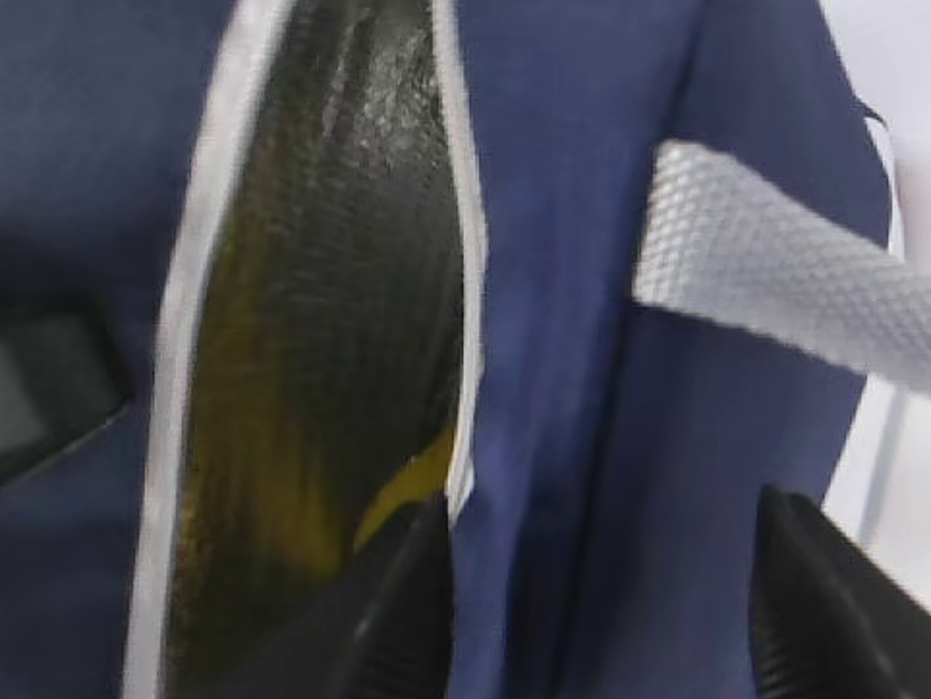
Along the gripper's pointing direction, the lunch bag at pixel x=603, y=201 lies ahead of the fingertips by 0.008 m.
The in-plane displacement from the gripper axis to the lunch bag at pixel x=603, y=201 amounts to 0.001 m to the right and 0.044 m up.
